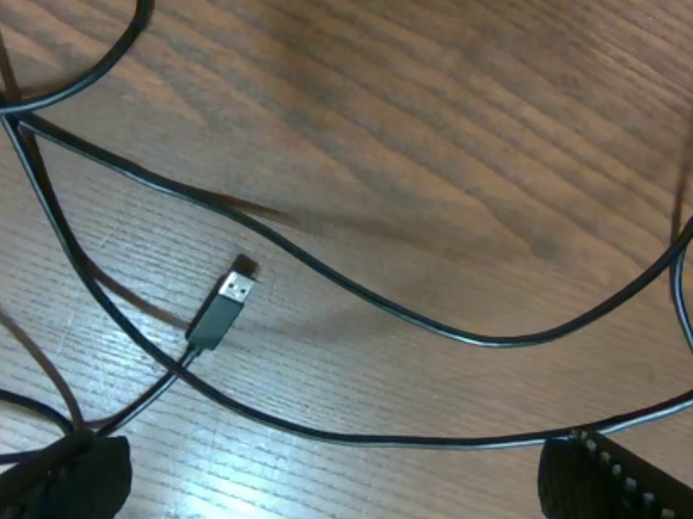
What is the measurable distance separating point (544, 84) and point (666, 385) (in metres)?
0.172

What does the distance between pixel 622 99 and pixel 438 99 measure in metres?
0.087

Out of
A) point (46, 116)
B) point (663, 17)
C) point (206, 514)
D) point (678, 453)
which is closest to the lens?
point (46, 116)

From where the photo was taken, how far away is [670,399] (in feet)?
0.965

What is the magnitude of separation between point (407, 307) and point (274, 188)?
8.3 cm

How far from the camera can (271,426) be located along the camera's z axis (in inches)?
10.51

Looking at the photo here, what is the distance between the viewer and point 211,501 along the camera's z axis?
272 mm

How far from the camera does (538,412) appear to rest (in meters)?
0.286

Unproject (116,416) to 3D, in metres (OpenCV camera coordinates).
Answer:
(-0.108, 0.074, 0.256)

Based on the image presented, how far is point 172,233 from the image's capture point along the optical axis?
24.1 cm

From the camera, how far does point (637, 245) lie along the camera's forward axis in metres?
0.272

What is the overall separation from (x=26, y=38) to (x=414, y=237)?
0.180 meters

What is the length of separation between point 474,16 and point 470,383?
171mm

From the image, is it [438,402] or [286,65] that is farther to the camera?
[438,402]

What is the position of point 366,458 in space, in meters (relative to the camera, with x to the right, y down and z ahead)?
(0.010, 0.101, 0.279)

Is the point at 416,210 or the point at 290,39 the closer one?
the point at 290,39

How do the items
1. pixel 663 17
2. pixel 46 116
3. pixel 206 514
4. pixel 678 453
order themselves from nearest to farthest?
pixel 46 116 → pixel 663 17 → pixel 206 514 → pixel 678 453

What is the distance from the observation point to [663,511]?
7.0 centimetres

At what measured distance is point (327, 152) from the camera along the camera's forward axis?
0.795ft

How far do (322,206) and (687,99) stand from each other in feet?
0.580

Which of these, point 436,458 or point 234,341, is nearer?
point 234,341

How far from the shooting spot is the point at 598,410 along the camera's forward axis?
0.290m

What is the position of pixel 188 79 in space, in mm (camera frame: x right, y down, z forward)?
(-66, -74, 228)
